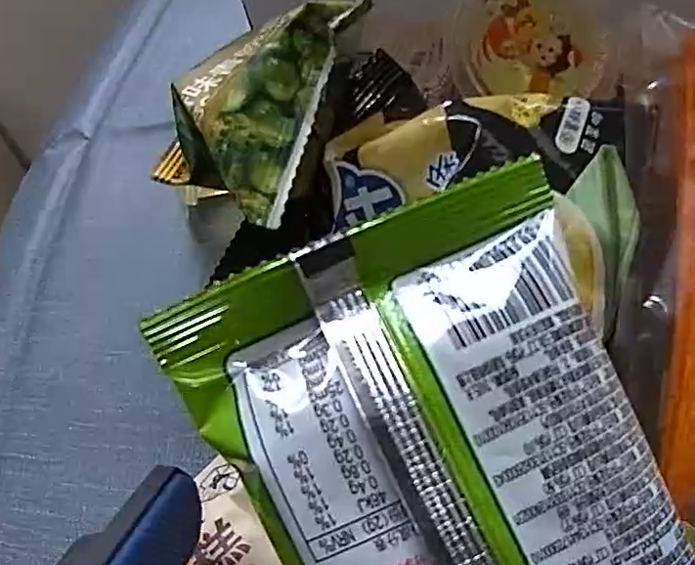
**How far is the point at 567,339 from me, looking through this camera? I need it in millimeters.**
97

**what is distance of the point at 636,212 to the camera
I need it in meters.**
0.122

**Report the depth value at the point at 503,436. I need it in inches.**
3.6

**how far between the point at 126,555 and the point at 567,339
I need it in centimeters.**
8.2

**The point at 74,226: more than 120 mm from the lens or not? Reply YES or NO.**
YES

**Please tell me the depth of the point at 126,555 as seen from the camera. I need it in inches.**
3.3

